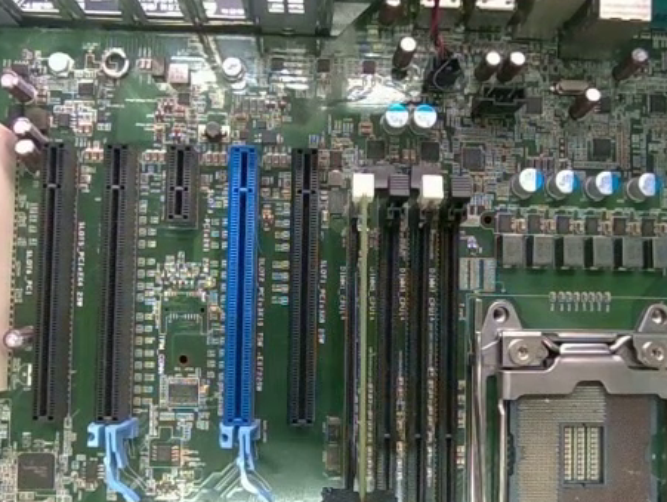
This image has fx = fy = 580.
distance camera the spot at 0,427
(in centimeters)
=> ~19 centimeters.
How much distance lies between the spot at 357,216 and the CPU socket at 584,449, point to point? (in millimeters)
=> ~111 millimeters.
